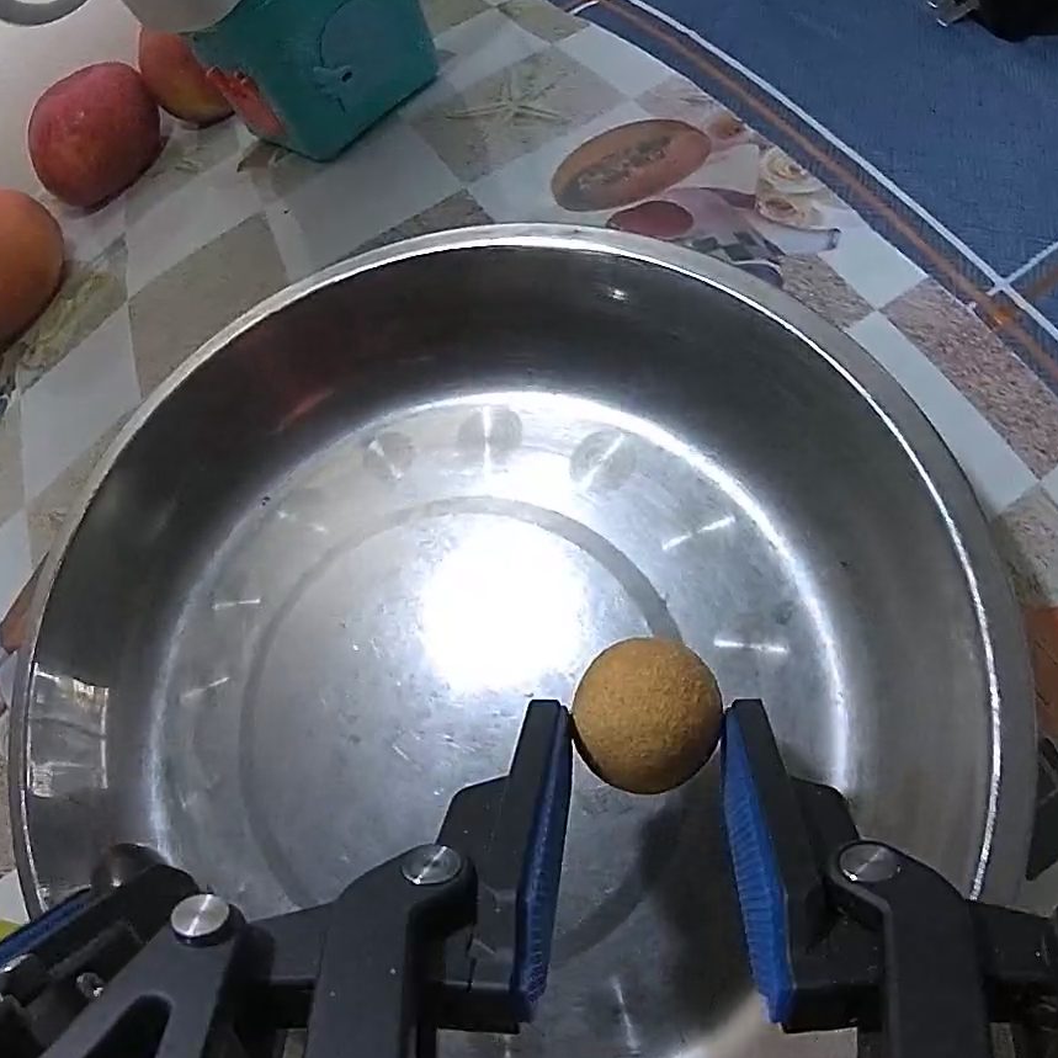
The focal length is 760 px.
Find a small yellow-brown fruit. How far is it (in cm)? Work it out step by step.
Position in the image: (650, 702)
Endpoints: (647, 637), (647, 793)
Apparent size = 793 - 637 = 156 px
Physical size ~ 2.5 cm
Depth = focal length * physical size / apparent size = 760 * 2.5 / 156 = 12.2 cm
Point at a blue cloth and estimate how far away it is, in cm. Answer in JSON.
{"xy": [1054, 179], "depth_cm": 19.8}
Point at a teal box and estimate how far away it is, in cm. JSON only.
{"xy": [329, 41], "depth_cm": 21.2}
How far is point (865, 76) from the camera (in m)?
0.227
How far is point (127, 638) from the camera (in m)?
0.171
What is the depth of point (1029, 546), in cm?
15.5
